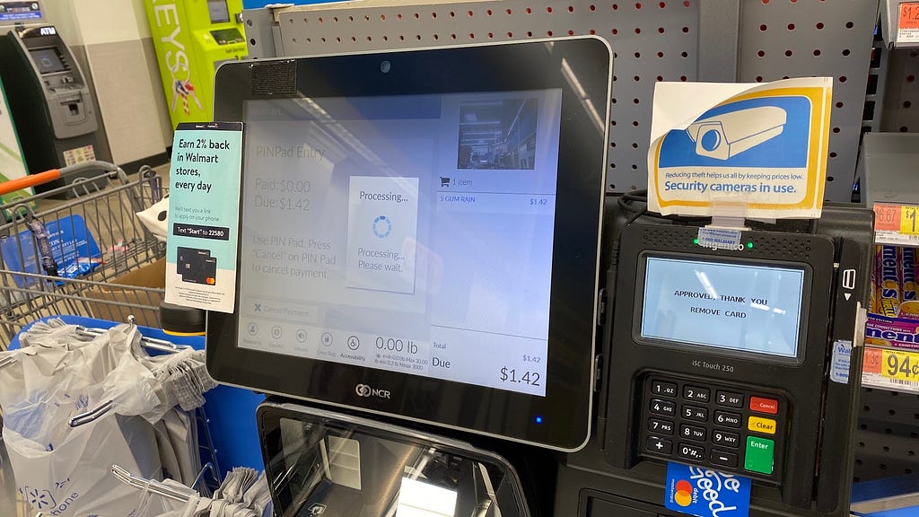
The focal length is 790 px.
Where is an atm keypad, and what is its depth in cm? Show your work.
Pixel: (714, 427)
Edge pixels: (644, 410), (782, 442)
Span in the image = √((782 - 644)² + (442 - 410)²) = 142 px
Actual span ≈ 9.0 cm
Distance from the camera = focal length × actual span / span in the image = 790 × 9.0 / 142 = 50.1 cm
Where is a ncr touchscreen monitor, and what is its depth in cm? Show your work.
Pixel: (423, 233)
Edge pixels: (381, 54), (469, 430)
Span in the image = √((469 - 381)² + (430 - 54)²) = 386 px
Actual span ≈ 28.2 cm
Distance from the camera = focal length × actual span / span in the image = 790 × 28.2 / 386 = 57.7 cm
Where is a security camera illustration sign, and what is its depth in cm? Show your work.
Pixel: (739, 148)
Edge pixels: (650, 157), (828, 137)
Span in the image = √((828 - 650)² + (157 - 137)²) = 179 px
Actual span ≈ 11.2 cm
Distance from the camera = focal length × actual span / span in the image = 790 × 11.2 / 179 = 49.4 cm
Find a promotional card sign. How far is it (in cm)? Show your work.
Pixel: (204, 216)
Edge pixels: (200, 308), (207, 124)
Span in the image = √((207 - 200)² + (308 - 124)²) = 184 px
Actual span ≈ 15.5 cm
Distance from the camera = focal length × actual span / span in the image = 790 × 15.5 / 184 = 66.5 cm
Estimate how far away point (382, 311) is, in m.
0.596
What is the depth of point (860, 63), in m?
0.652
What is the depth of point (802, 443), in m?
0.487
